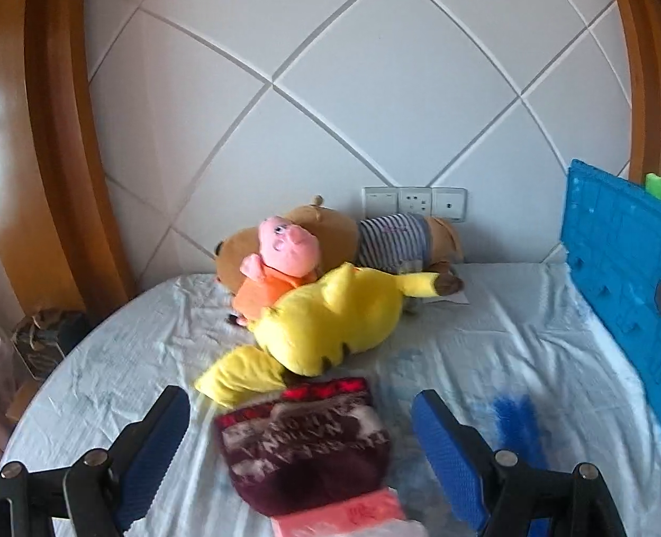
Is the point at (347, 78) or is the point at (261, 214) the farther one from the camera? Between the point at (347, 78) and the point at (261, 214), the more distant from the lens is the point at (261, 214).
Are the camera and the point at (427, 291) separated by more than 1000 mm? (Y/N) N.
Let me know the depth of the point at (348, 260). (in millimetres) From the lens, the point at (348, 260) is about 621 mm away.
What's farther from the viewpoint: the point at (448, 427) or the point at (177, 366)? Of the point at (448, 427) and the point at (177, 366), the more distant from the viewpoint is the point at (177, 366).
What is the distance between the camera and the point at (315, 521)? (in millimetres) The distance from the camera to the point at (315, 521) is 220 mm.
